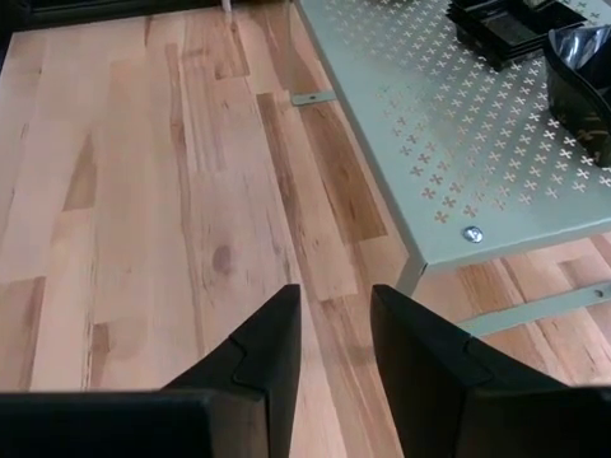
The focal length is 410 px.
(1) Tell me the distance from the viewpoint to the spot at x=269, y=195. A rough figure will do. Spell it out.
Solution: sixteen inches
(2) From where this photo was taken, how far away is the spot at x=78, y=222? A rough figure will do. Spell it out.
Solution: fifteen inches
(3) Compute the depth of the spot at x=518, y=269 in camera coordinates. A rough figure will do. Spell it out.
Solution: fourteen inches
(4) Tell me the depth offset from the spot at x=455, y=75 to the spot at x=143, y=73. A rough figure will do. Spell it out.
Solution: ten inches
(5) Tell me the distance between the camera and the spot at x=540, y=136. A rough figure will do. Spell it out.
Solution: nine inches
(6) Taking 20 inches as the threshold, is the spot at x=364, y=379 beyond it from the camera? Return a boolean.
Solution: false
